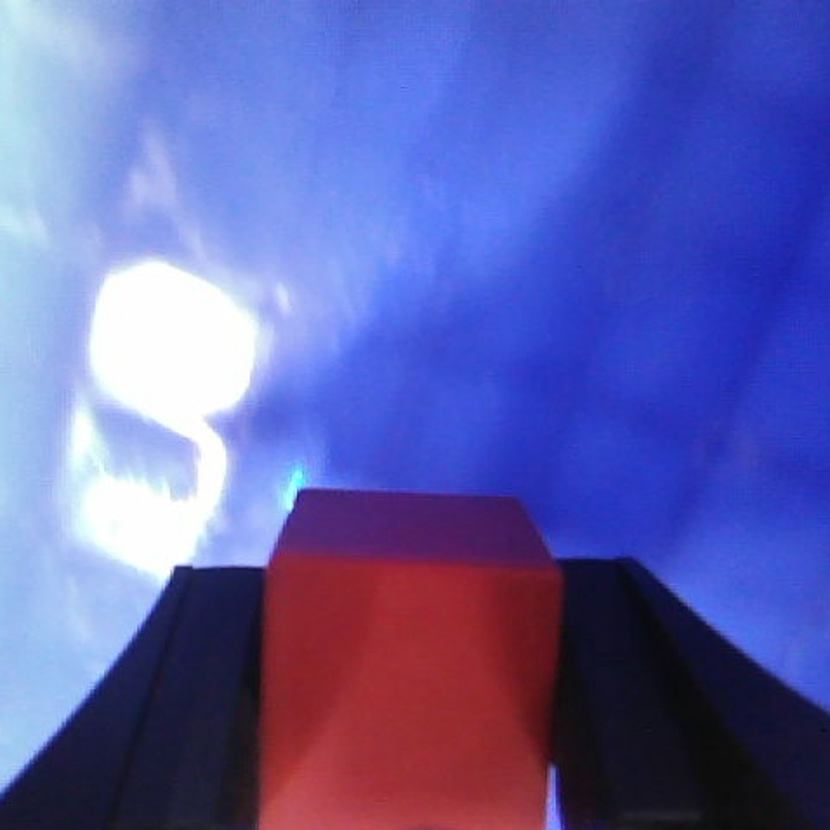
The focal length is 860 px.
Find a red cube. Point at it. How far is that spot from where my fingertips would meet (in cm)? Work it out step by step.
Where the fingertips would meet: at (400, 603), depth ≈ 12.0 cm
Red cube: at (412, 653), depth ≈ 9.8 cm
Forward = object depth - fingertip depth = 9.8 - 12.0 = -2.2 cm
Right of the fingertips ≈ 0.1 cm
Down from the fingertips ≈ 0.0 cm
Total distance = √(forward² + right² + down²) = √((-2.2)² + 0.1² + 0.0²) = 2.2 cm
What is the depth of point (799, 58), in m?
0.174
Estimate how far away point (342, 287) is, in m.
0.169
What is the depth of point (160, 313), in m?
0.157
